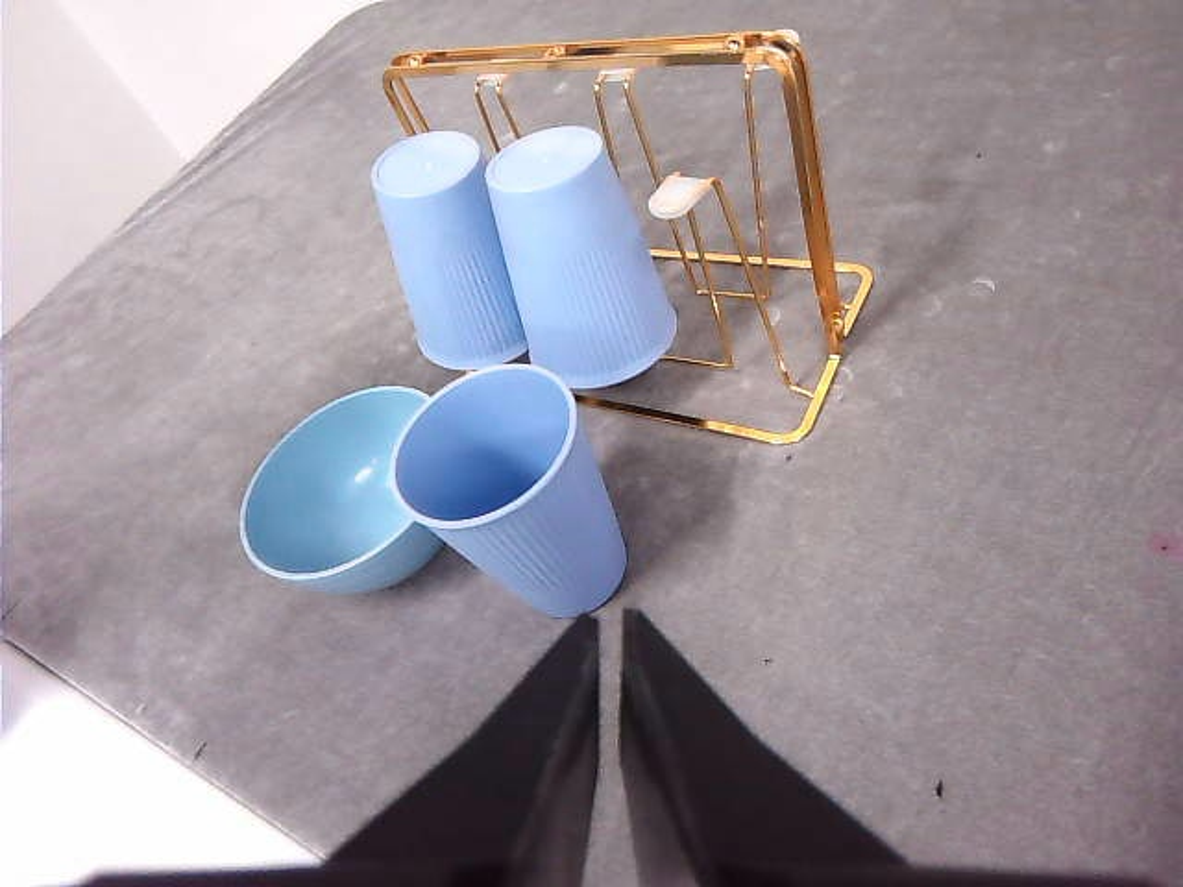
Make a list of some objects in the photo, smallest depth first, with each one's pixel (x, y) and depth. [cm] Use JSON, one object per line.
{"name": "blue plastic cup", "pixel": [500, 464], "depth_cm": 38.7}
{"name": "blue plastic cup", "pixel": [596, 311], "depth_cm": 40.1}
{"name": "blue plastic cup", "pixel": [429, 189], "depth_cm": 40.1}
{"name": "light blue bowl", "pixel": [320, 512], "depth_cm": 46.7}
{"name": "gold wire rack", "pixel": [714, 259], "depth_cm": 51.7}

